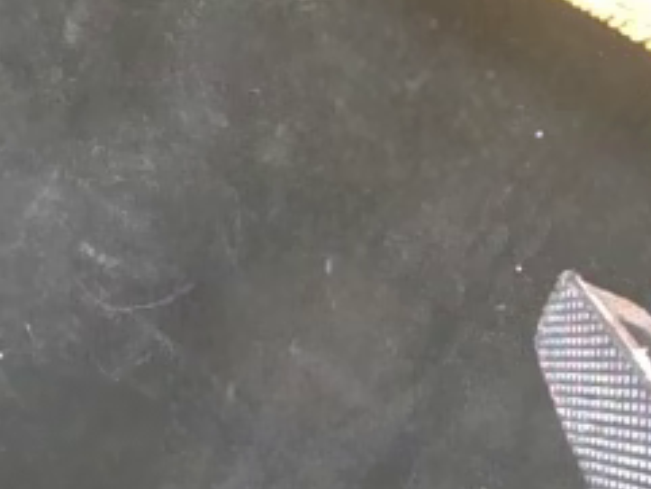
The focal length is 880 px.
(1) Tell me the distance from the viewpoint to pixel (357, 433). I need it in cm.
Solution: 26.8 centimeters
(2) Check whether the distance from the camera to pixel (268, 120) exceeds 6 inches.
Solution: yes
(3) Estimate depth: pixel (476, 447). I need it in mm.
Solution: 267 millimeters
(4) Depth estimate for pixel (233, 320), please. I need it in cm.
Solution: 27.3 centimeters
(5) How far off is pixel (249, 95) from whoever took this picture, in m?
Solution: 0.284 meters
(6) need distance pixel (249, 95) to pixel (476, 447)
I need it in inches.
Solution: 5.0 inches
